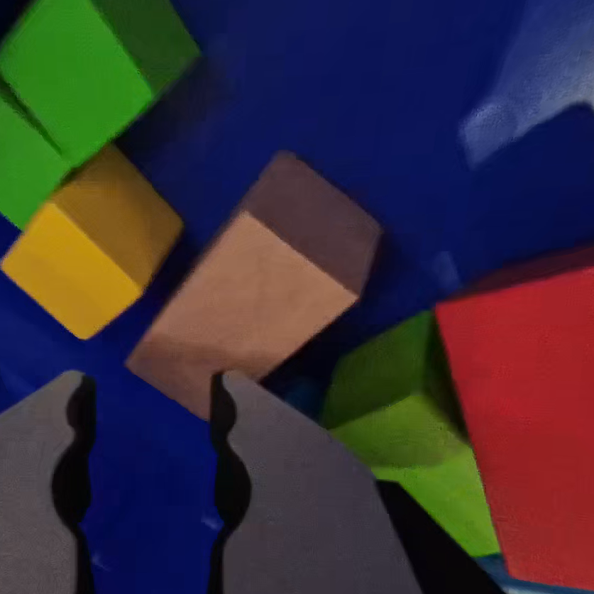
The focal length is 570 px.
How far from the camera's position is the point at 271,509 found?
8.4cm

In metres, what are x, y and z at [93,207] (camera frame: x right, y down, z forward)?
(-0.048, -0.020, 0.133)

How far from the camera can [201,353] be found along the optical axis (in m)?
0.14

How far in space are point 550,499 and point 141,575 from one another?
0.10 meters

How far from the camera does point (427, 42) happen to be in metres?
0.13

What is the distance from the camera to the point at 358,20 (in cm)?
12.7

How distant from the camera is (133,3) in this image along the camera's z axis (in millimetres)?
119

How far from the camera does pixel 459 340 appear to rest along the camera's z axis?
12.7 centimetres

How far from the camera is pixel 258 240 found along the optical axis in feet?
0.40

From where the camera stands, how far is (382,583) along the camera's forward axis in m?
0.07

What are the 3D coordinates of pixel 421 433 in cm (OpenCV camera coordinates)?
(2.6, 3.2, 13.6)

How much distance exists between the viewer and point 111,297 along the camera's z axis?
0.14 m

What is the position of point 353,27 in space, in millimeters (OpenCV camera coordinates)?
(8, -48, 128)
